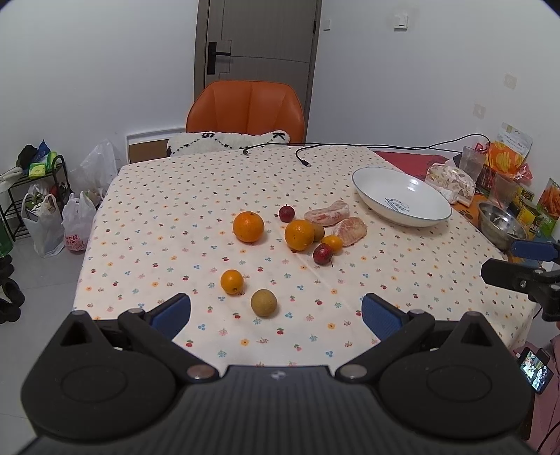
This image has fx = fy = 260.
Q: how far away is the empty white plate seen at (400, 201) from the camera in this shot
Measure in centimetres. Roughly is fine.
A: Approx. 48 cm
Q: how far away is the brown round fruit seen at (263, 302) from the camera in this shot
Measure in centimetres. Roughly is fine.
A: Approx. 25 cm
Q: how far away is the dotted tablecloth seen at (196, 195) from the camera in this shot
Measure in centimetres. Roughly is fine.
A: Approx. 44 cm
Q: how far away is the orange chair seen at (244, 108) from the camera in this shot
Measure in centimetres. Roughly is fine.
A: Approx. 100 cm
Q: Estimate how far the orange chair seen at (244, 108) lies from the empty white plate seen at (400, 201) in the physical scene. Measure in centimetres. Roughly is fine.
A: Approx. 80 cm
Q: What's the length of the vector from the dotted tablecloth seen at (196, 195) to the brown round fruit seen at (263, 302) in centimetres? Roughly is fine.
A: Approx. 27 cm
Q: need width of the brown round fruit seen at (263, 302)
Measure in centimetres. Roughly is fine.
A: Approx. 3 cm
